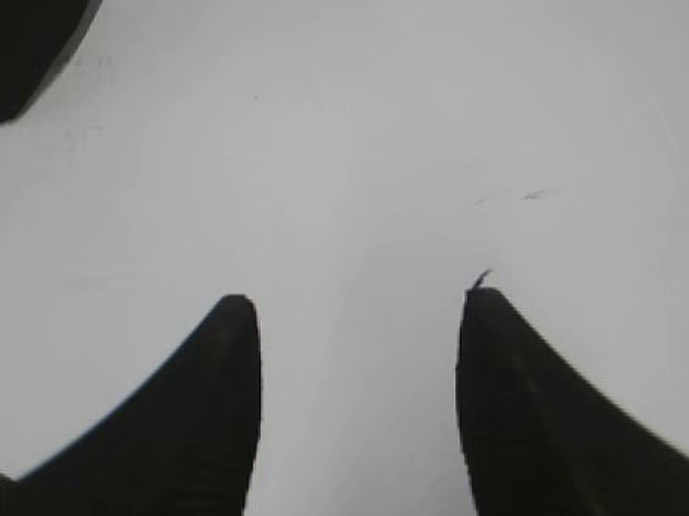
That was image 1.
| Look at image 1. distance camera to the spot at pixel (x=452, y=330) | 348 mm |
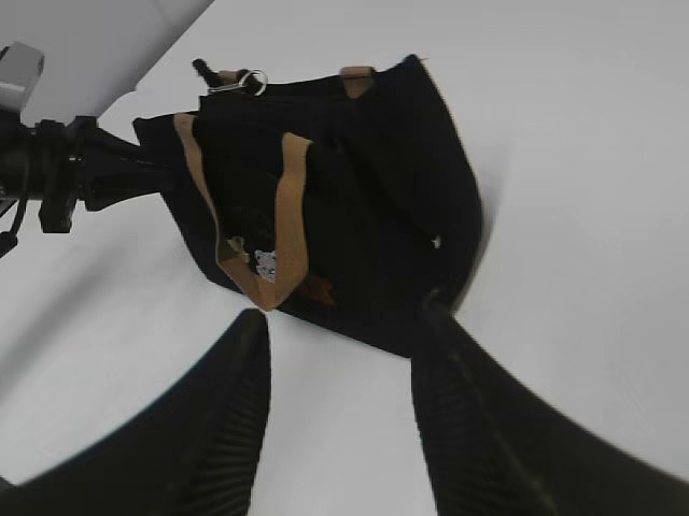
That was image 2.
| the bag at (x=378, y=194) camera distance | 380 mm |
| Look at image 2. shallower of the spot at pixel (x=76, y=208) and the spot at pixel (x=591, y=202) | The spot at pixel (x=591, y=202) |
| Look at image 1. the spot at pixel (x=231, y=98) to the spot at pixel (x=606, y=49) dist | 225 mm |
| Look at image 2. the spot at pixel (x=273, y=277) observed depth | 444 mm |
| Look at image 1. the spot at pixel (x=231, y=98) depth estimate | 413 mm |
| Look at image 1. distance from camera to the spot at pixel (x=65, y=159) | 394 mm |
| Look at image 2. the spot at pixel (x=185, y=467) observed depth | 63 mm |
